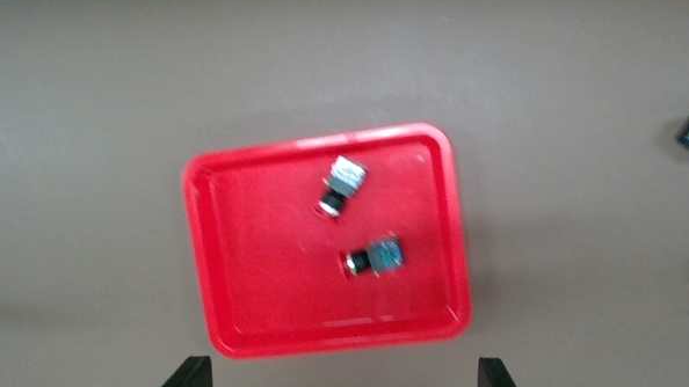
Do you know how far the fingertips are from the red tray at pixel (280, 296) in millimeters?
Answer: 438 millimetres.
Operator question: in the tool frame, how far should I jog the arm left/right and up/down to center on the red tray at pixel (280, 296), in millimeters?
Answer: Left 113 millimetres / down 102 millimetres.
